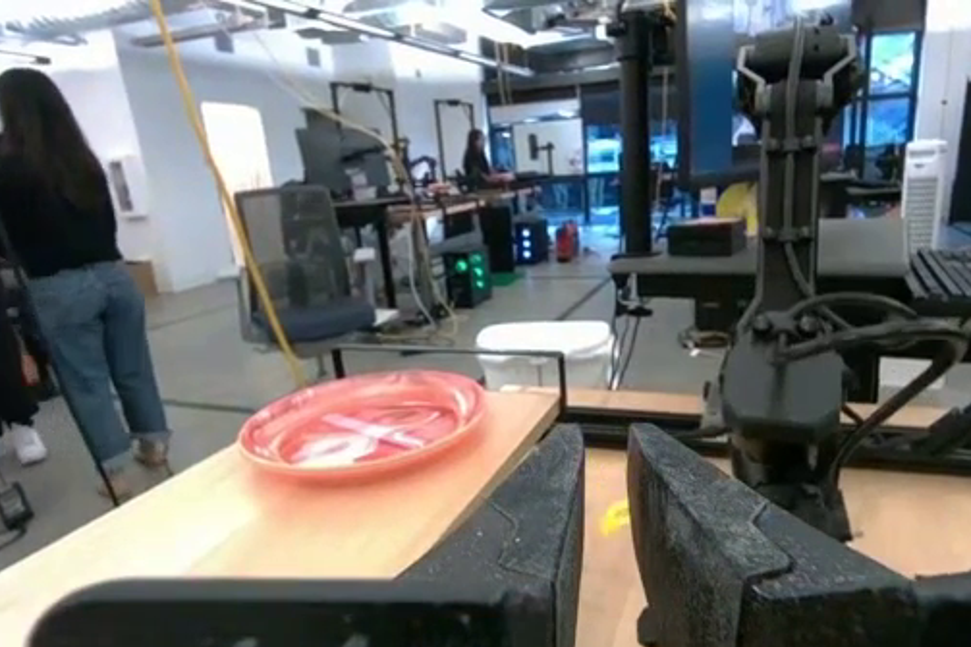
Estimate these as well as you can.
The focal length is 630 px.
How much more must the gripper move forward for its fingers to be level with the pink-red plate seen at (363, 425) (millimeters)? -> 283 mm
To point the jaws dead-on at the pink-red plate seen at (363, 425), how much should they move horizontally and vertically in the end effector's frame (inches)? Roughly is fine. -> left: 5 in / down: 5 in
